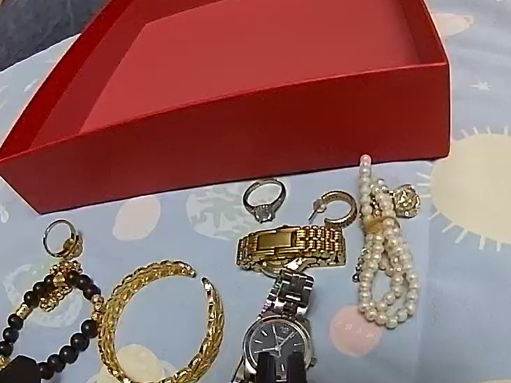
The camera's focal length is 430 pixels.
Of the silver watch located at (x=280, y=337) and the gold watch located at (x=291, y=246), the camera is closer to the silver watch.
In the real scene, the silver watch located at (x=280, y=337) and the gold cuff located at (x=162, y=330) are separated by 2.2 in, point to point.
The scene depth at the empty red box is 7.1 in.
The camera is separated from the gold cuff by 6.7 in.
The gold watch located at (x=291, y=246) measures 0.7 in across.
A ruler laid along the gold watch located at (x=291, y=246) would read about 1.8 in.
